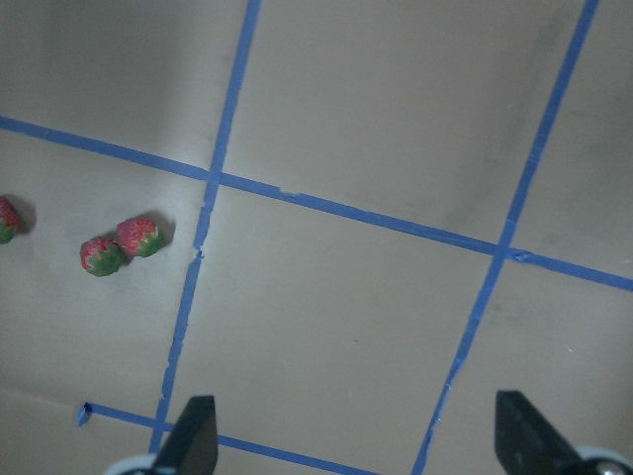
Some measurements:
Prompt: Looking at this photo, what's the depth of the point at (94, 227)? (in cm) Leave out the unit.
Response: 38.3

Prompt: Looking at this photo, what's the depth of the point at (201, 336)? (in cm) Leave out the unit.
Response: 40.2

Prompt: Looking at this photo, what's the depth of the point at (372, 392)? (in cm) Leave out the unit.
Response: 41.0

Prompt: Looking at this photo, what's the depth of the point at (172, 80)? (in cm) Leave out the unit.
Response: 35.6

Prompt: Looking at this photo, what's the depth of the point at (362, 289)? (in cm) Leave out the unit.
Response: 38.9

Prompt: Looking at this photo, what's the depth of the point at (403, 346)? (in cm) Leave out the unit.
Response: 39.9

